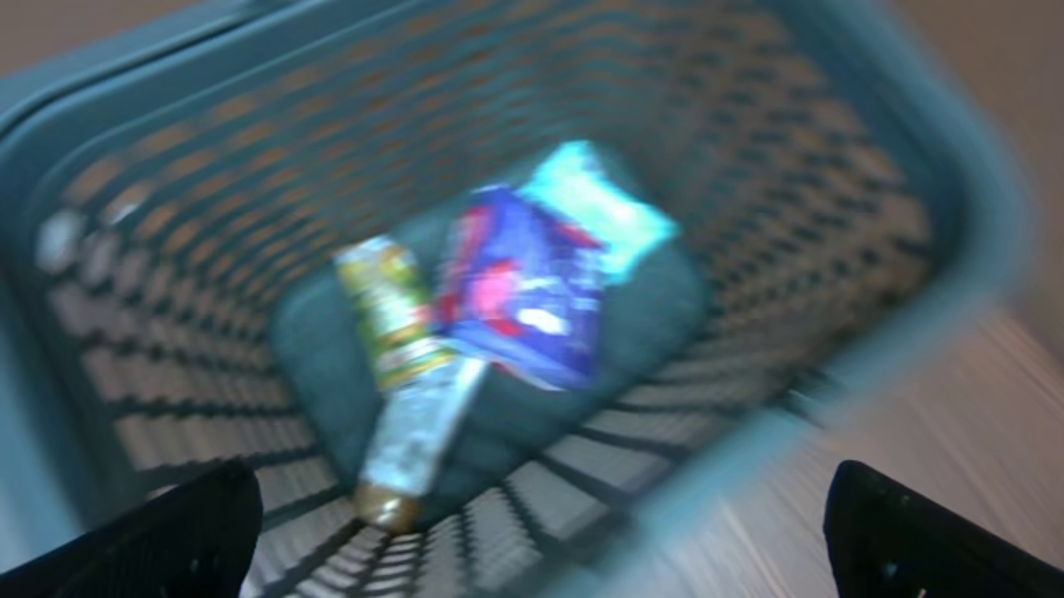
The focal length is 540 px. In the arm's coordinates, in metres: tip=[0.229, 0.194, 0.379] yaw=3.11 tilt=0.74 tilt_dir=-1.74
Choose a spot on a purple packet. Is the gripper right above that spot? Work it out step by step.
Purple packet: at (519, 301)
Spot straight below the gripper: (473, 463)
Error right in the image ≈ 0.027 m
Error up in the image ≈ 0.118 m
Image right, in the arm's axes = (cos(yaw), sin(yaw)) = (cos(3.11), sin(3.11)) = (-1.000, 0.032)
Image up, in the arm's axes = (-sin(yaw), cos(yaw)) = (-0.032, -1.000)
Move = error right · image right + error up · image up = 0.027 · (-1.000, 0.032) + 0.118 · (-0.032, -1.000) = (-0.031, -0.117) m
New position = tip + move = (0.229, 0.194) + (-0.031, -0.117) = (0.198, 0.077) m
Distance to move = √((-0.031)² + (-0.117)²) = 0.121 m
Lined up (within 0.02 m)? 0.121 ≥ 0.02, so no
